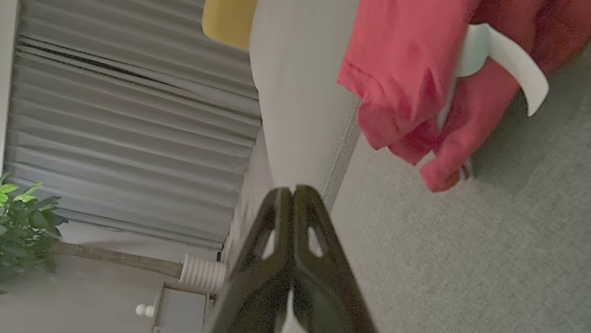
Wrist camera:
The depth at the point at 19,320 is 2.88 m.
Of the point at 414,309 and the point at 221,157, the one farther from the camera is the point at 221,157.
The camera is separated from the point at 108,195 by 3.97 m.
The point at 147,73 has a depth from the camera of 3.61 m.
